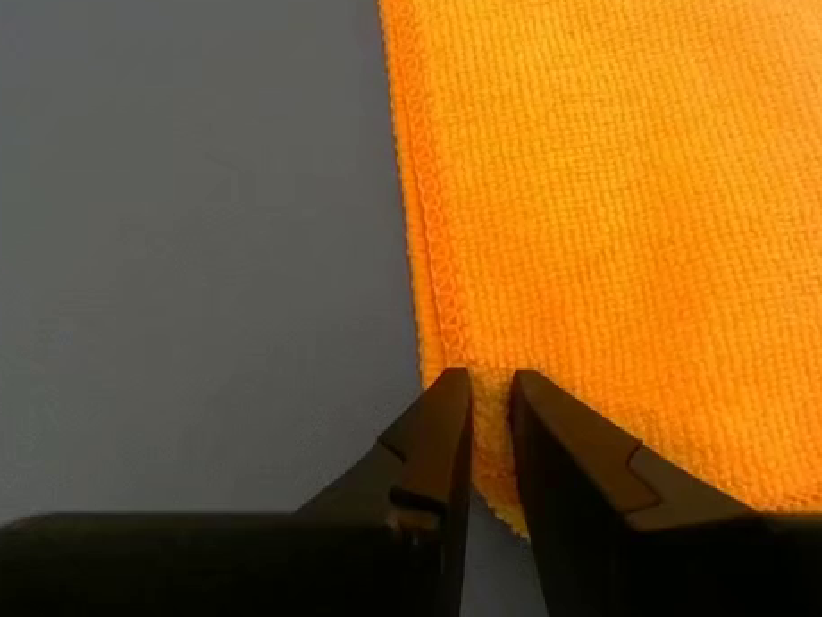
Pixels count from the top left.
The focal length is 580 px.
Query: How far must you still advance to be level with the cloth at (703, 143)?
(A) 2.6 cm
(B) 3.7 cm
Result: A
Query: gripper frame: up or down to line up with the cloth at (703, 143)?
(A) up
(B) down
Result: A
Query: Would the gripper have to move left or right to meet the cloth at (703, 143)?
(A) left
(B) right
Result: B
